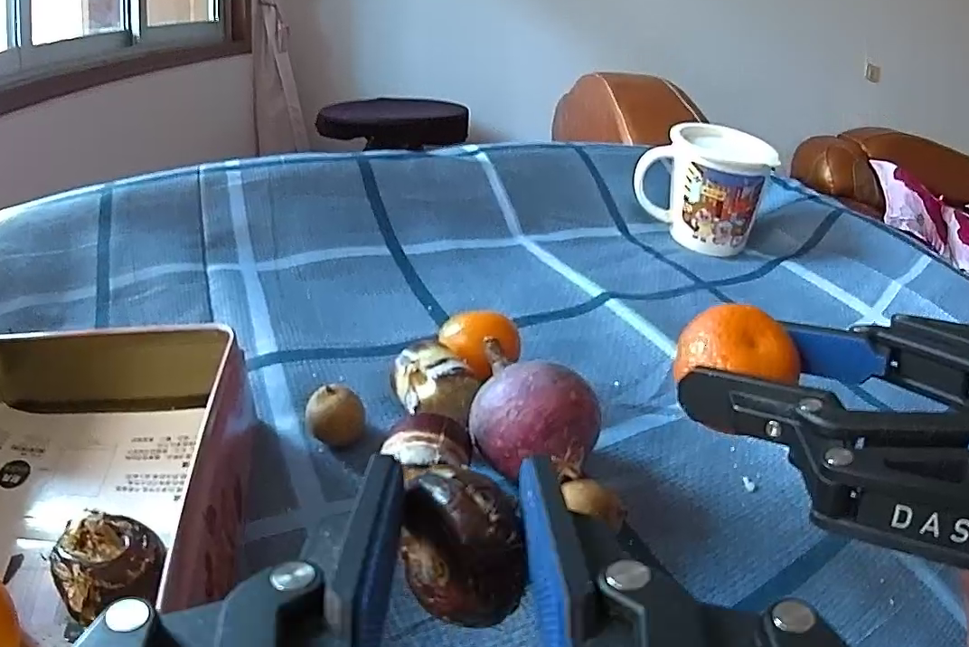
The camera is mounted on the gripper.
Compare the depth of the small brown fruit at (333, 412) and the dark fruit at (465, 558); which is closer to the camera?
Closer: the dark fruit
How much jaw opening does the small brown fruit at (333, 412) require?
I'd say 0.025 meters.
